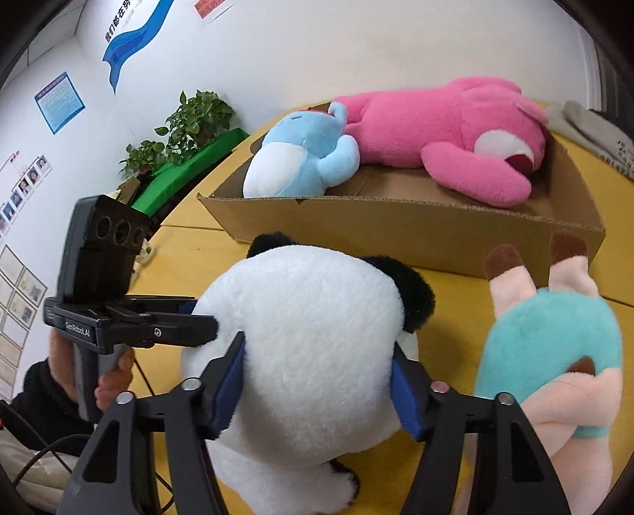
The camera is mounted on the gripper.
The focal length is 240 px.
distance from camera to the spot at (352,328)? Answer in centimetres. 10.0
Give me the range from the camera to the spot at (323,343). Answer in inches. 3.8
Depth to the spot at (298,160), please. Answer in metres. 0.263
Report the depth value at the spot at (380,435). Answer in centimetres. 9.8
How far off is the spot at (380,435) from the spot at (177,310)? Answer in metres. 0.175
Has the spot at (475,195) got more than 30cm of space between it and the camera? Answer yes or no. No.
